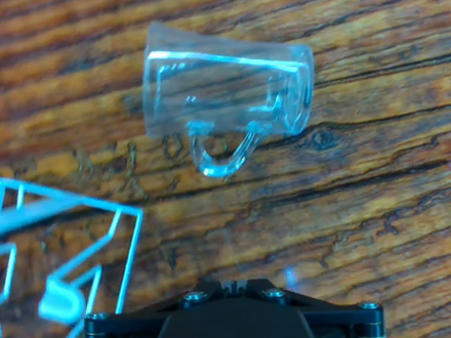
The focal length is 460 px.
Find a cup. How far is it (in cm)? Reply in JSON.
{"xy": [226, 85], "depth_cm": 41.5}
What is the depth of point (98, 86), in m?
0.43
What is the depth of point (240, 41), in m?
0.42
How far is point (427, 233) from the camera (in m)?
0.43
